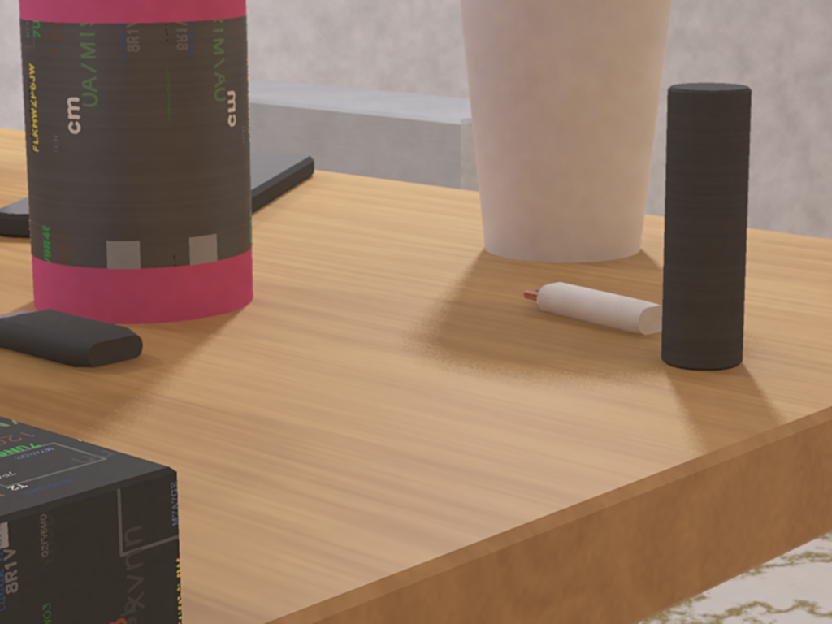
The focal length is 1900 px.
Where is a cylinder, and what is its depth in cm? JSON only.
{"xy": [705, 225], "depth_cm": 44.5}
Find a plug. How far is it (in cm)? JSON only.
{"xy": [68, 338], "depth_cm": 45.8}
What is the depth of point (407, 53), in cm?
336.4
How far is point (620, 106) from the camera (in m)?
0.57
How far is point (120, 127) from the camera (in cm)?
49.4
